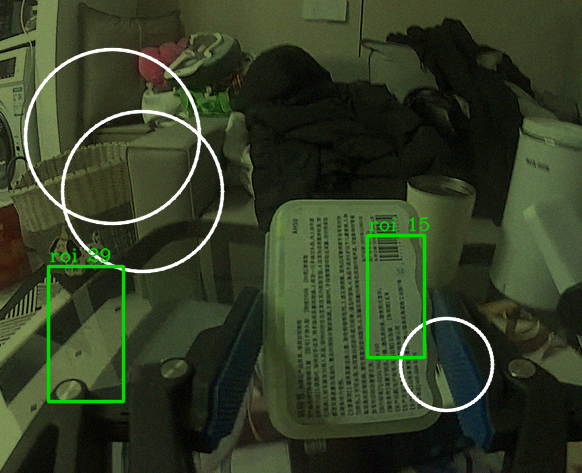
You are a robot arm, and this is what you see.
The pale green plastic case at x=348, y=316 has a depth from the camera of 11.2 cm.
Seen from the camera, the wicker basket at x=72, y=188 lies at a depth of 94.1 cm.
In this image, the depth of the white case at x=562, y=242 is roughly 11.5 cm.
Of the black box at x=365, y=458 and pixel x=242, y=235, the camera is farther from pixel x=242, y=235.
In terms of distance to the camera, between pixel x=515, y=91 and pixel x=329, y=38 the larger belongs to pixel x=329, y=38.
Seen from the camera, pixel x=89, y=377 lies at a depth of 30.9 cm.
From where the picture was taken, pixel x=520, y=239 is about 39.6 cm away.
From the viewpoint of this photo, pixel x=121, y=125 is 130.1 cm away.
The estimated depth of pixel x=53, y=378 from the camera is 29.8 cm.
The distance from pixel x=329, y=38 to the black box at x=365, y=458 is 141.6 cm.
